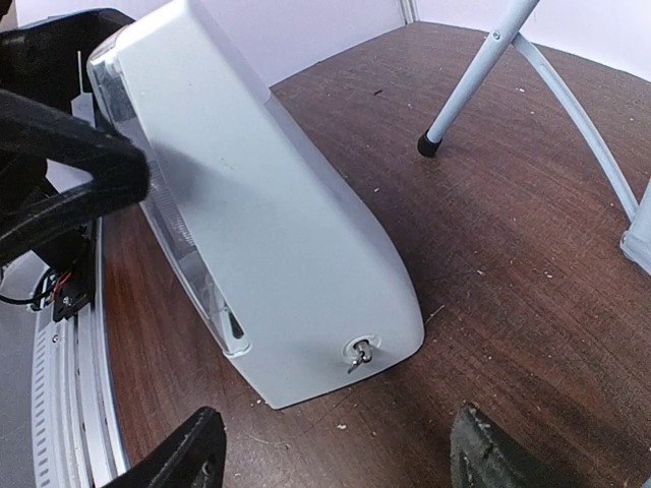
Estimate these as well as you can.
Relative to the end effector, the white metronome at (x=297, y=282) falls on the left.
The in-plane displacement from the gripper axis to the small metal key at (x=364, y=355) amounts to 1.6 centimeters to the right and 3.5 centimeters down.
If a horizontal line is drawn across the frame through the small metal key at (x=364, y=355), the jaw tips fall below it.
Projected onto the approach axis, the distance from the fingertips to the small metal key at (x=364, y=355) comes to 7.1 centimeters.
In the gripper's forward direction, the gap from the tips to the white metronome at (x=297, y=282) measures 5.9 centimeters.
